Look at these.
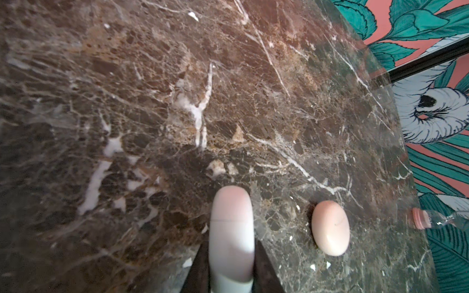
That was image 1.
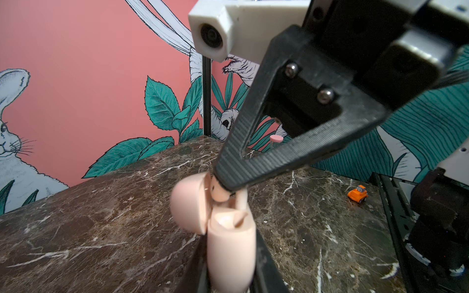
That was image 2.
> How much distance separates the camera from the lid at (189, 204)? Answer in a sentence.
Its depth is about 6.9 centimeters.
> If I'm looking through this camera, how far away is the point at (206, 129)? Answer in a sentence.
Its depth is about 91.1 centimeters.
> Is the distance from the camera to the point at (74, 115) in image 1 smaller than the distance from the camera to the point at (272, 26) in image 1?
yes
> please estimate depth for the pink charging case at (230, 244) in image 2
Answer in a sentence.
I'd say 6.2 centimeters.
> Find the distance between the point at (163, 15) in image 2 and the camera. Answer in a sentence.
It's about 59.4 centimeters away.
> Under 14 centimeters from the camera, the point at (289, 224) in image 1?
no
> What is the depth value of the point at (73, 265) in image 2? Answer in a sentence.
It's 27.0 centimeters away.
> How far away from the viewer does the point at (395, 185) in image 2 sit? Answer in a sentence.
The point at (395, 185) in image 2 sits about 52.0 centimeters away.
